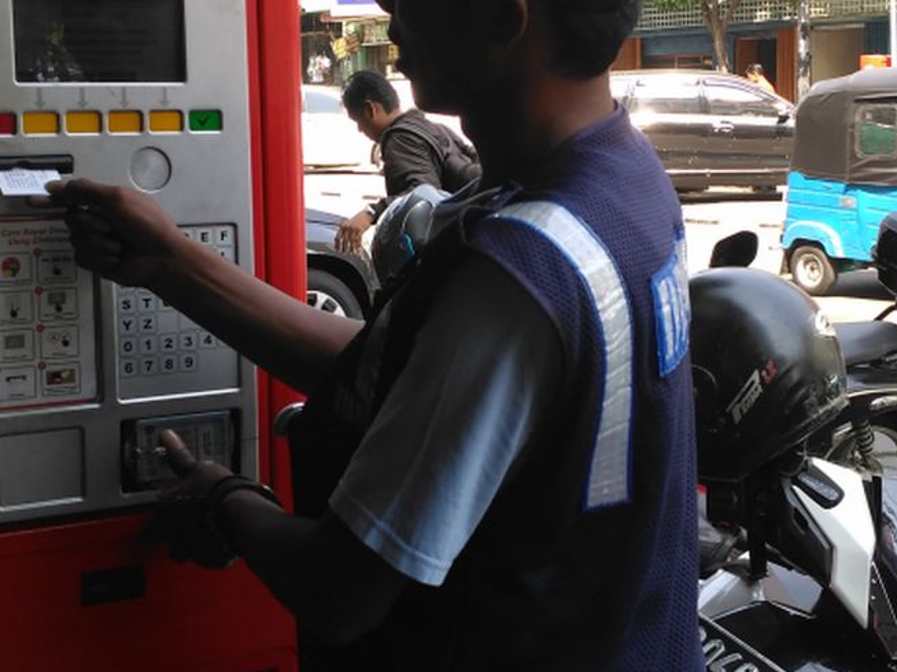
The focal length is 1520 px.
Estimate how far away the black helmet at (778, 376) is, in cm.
205.1
